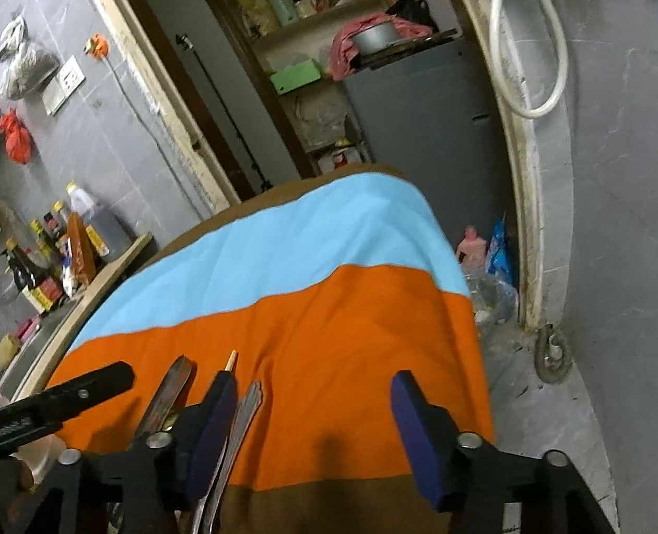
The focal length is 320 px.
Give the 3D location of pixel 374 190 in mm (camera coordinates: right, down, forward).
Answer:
(46, -77, 315)

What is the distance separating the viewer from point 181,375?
219 millimetres

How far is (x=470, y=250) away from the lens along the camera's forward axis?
109.9 centimetres

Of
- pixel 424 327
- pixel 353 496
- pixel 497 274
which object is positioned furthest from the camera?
pixel 497 274

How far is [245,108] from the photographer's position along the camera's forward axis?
5.532ft

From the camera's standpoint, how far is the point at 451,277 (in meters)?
0.262

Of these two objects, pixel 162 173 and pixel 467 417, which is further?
pixel 162 173

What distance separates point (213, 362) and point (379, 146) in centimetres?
90.3

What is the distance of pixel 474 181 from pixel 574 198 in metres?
0.442

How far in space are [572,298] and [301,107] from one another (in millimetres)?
1706

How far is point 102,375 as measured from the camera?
14.3cm

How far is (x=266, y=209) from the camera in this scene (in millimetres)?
378

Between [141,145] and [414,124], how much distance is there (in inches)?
30.73

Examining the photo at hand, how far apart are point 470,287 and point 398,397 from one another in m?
1.029

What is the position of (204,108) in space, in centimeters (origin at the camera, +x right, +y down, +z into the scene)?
(-30.6, -41.1, 70.1)

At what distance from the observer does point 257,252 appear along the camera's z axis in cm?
32.1

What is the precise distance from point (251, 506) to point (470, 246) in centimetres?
114.1

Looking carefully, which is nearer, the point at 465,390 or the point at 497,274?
the point at 465,390

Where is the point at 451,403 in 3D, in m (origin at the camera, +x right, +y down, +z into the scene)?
(0.067, 0.072, 0.152)

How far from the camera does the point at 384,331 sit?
0.635ft

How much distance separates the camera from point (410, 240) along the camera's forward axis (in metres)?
0.269

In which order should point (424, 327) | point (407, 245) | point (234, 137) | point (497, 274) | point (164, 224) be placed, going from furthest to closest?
point (234, 137) > point (497, 274) > point (164, 224) > point (407, 245) > point (424, 327)

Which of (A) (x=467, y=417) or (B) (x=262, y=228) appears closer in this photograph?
(A) (x=467, y=417)
